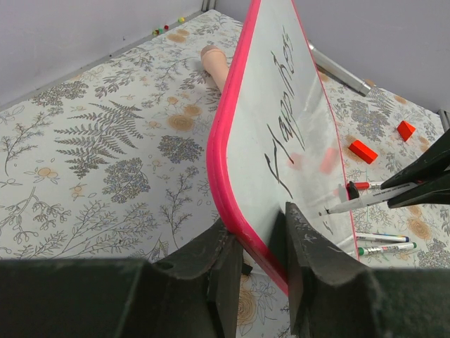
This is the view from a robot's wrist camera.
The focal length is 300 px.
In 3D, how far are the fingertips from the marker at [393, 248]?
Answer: Approximately 0.338 m.
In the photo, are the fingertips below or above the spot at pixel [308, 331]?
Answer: In the photo, the fingertips are above the spot at pixel [308, 331].
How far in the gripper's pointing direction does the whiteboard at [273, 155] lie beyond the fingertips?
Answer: I'd say 0.028 m.
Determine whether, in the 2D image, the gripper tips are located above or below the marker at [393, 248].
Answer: In the 2D image, the gripper tips are above the marker at [393, 248].
